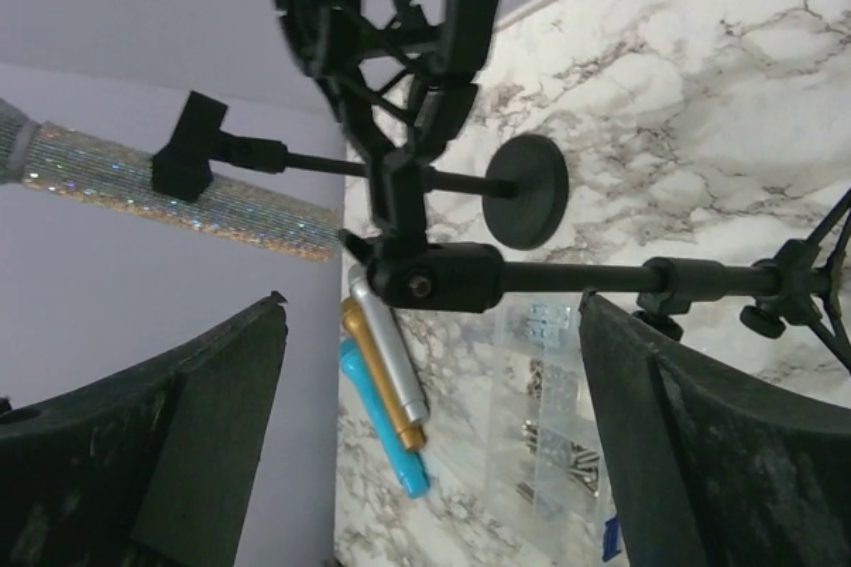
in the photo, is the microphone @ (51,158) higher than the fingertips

yes

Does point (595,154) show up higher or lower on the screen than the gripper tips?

higher

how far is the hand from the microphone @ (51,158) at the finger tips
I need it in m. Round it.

around 0.28 meters

